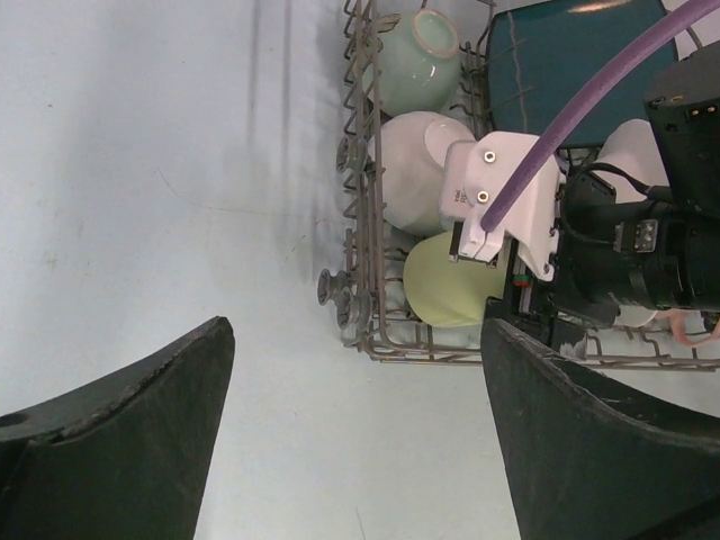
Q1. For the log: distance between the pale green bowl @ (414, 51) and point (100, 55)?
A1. 271 mm

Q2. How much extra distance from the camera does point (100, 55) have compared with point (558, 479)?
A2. 310 mm

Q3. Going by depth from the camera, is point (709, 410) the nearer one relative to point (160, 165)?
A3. nope

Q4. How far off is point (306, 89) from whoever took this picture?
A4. 467 mm

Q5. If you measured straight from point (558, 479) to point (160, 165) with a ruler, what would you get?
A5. 384 mm

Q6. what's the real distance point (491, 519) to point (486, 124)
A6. 395 mm

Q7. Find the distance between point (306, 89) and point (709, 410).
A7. 563 mm

